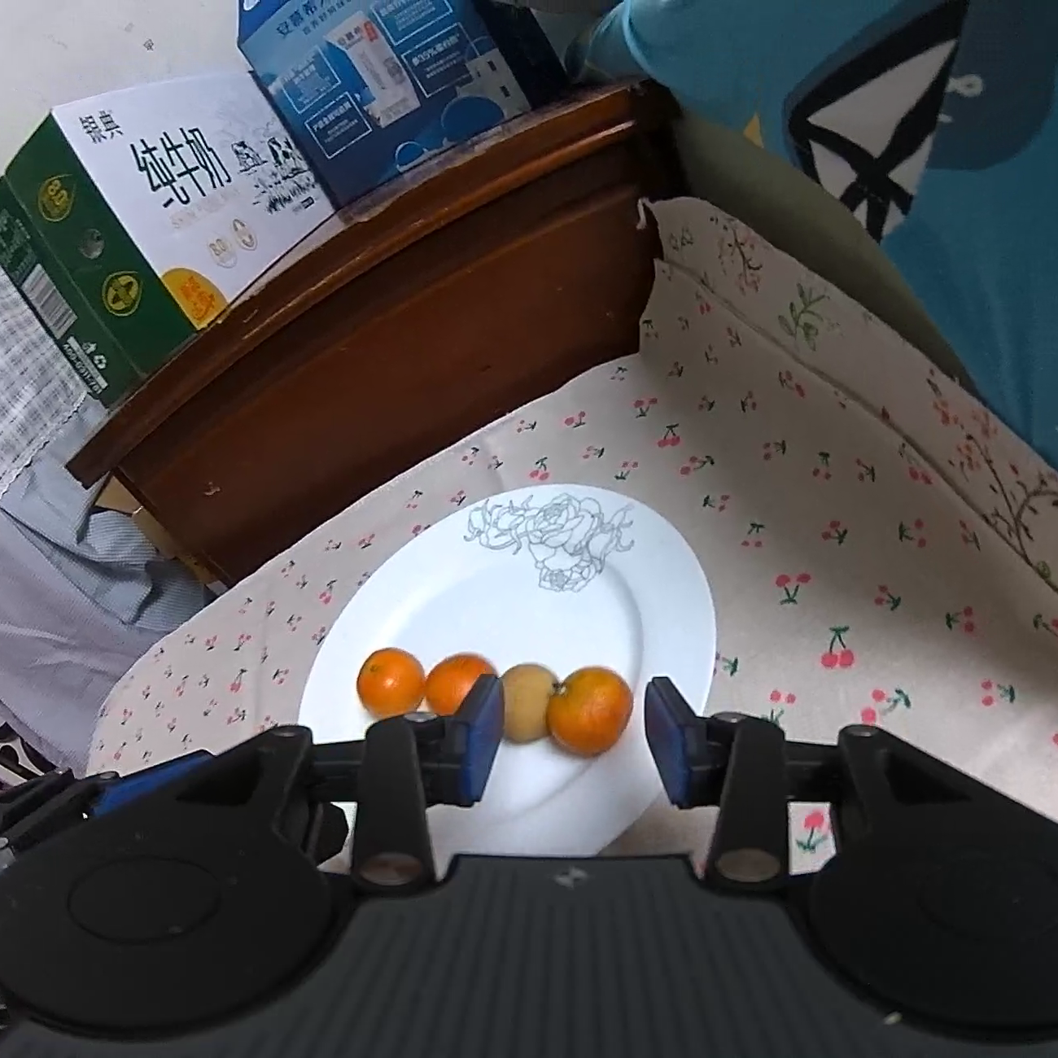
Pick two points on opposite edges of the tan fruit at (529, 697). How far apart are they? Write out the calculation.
Real size ~ 3.0 cm
Opposite edges: (528, 663), (532, 741)
Apparent size = sqrt((532 - 528)**2 + (741 - 663)**2) = 78 px
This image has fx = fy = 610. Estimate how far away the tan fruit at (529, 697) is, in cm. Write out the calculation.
Distance from the camera = focal length * real size / apparent size = 610 * 3.0 / 78 = 23.5 cm
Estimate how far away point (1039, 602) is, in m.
0.150
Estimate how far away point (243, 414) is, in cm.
36.5
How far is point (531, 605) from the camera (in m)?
0.275
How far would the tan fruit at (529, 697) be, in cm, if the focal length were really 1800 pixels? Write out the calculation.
Distance from the camera = focal length * real size / apparent size = 1800 * 3.0 / 78 = 69.2 cm
